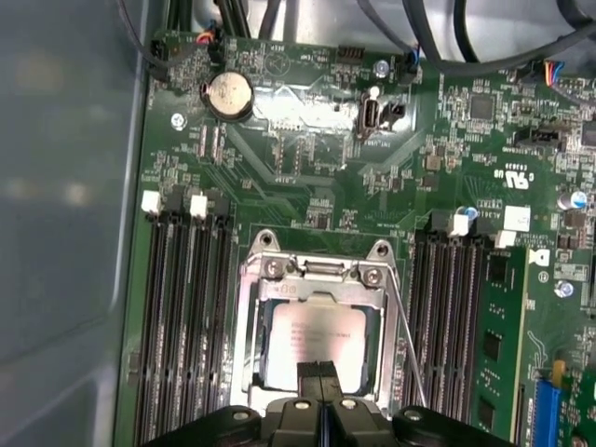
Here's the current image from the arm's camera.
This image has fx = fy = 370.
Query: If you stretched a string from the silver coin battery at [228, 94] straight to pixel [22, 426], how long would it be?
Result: ~5.7 inches
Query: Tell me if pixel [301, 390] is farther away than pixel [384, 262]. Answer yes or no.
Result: No
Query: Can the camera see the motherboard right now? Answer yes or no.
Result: Yes
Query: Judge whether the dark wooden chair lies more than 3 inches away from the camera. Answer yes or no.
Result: I can't spot any dark wooden chair.
